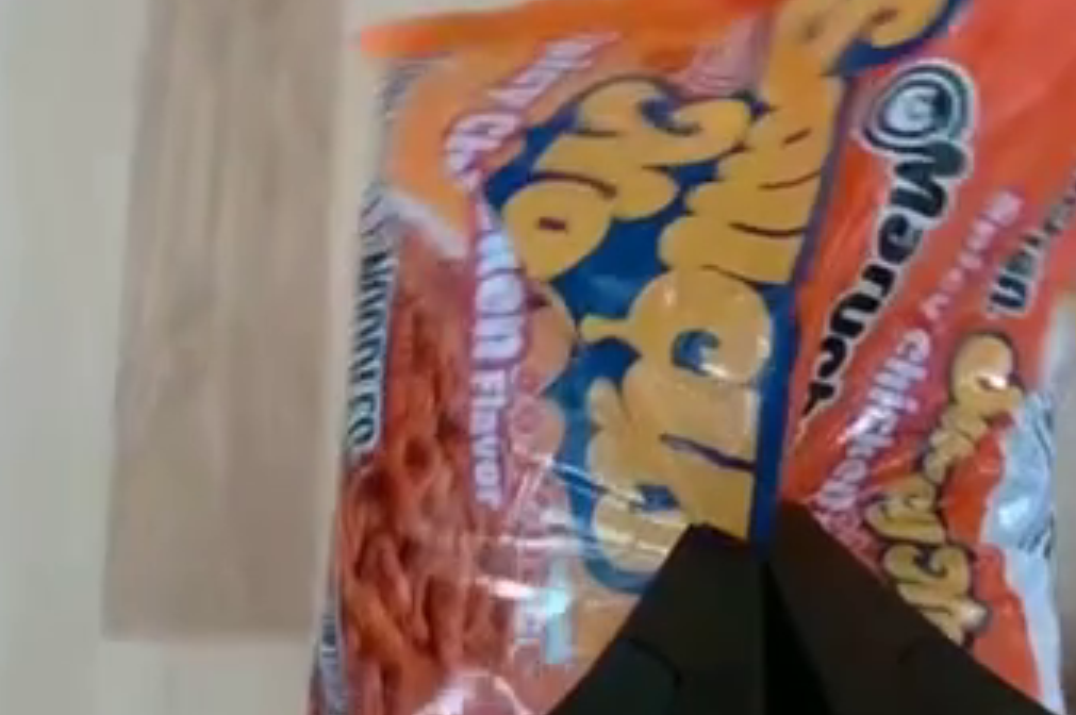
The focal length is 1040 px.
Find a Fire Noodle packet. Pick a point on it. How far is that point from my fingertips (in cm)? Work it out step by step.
Where the fingertips would meet: pixel (728, 552), depth ≈ 10.9 cm
Fire Noodle packet: pixel (732, 225), depth ≈ 11.2 cm
Ahead = object depth - fingertip depth = 11.2 - 10.9 = 0.3 cm
Right of the fingertips ≈ 0.1 cm
Down from the fingertips ≈ -3.5 cm
Total distance = sqrt(ahead^2 + right^2 + down^2) = sqrt(0.3^2 + 0.1^2 + (-3.5)^2) = 3.5 cm
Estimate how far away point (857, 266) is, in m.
0.110
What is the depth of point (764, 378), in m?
0.107
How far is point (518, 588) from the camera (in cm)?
11.1
